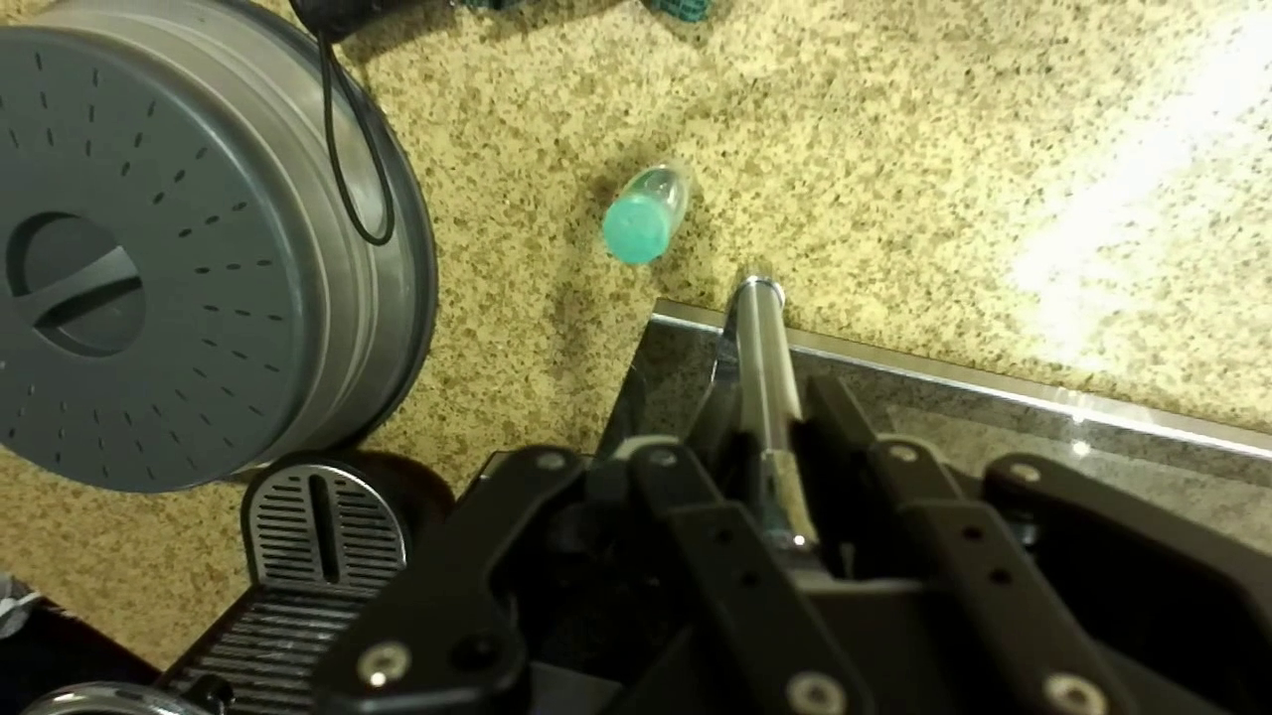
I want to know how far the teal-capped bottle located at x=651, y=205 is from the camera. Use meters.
0.250 metres
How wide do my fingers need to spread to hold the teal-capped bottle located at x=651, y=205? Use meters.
0.023 metres
